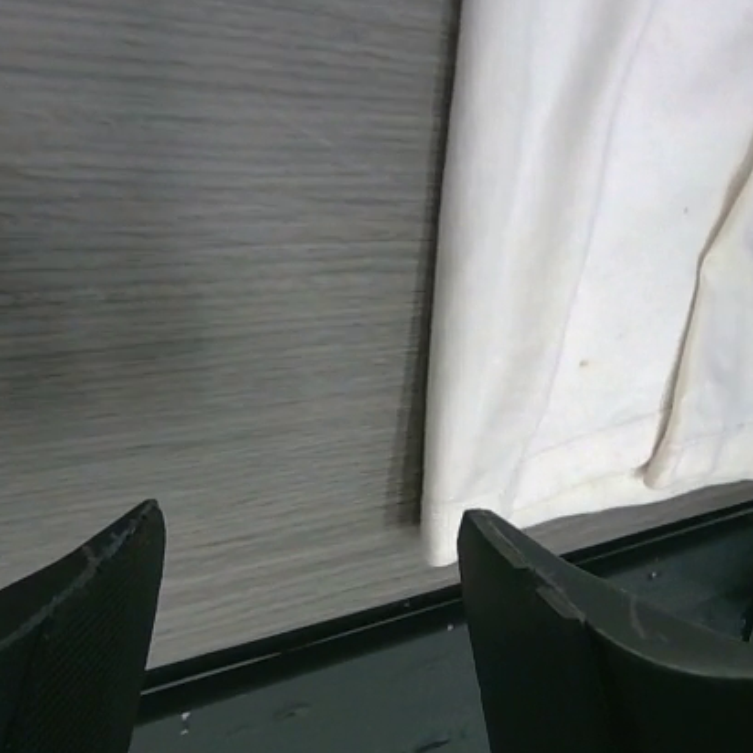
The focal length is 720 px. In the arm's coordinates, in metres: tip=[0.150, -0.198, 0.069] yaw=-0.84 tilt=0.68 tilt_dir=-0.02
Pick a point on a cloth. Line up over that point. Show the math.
Cloth: pixel (673, 161)
Where the gripper would land: (211, 427)
Offset right in the image ~ 0.170 m
Offset up in the image ~ 0.067 m
Image right, in the arm's axes = (cos(yaw), sin(yaw)) = (cos(-0.84), sin(-0.84)) = (0.667, -0.745)
Image up, in the arm's axes = (-sin(yaw), cos(yaw)) = (0.745, 0.667)
Move = offset right * image right + offset up * image up = 0.170 * (0.667, -0.745) + 0.067 * (0.745, 0.667) = (0.163, -0.082) m
New position = tip + move = (0.150, -0.198) + (0.163, -0.082) = (0.313, -0.280) m
Length of the move = sqrt(0.163**2 + (-0.082)**2) = 0.182 m
Already lined up (within 0.02 m)? 0.182 >= 0.02, so no
